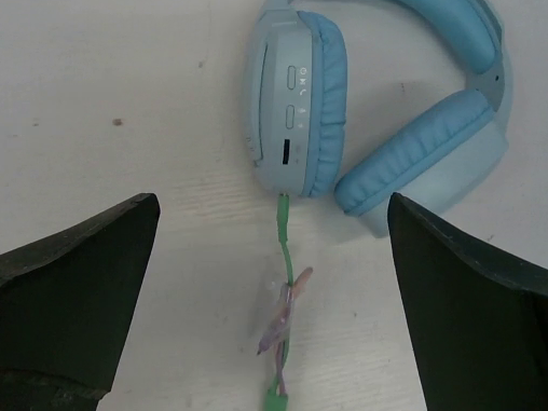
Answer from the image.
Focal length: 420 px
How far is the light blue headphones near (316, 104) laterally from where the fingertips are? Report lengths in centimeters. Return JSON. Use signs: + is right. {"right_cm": 2.0}
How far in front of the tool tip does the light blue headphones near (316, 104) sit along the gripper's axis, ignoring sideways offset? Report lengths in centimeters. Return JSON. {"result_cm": 8.5}
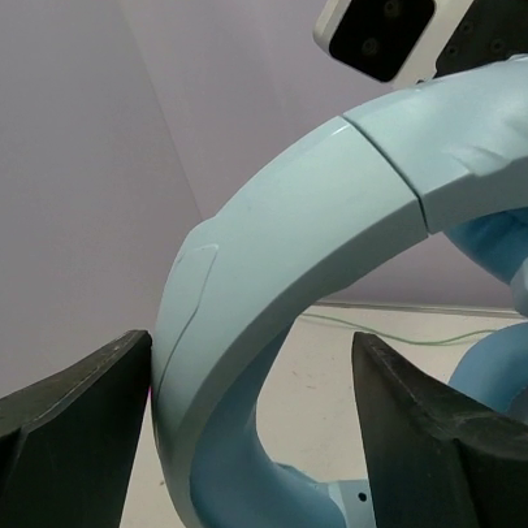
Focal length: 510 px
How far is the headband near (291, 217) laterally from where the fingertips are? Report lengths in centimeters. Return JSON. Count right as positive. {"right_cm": 1.0}
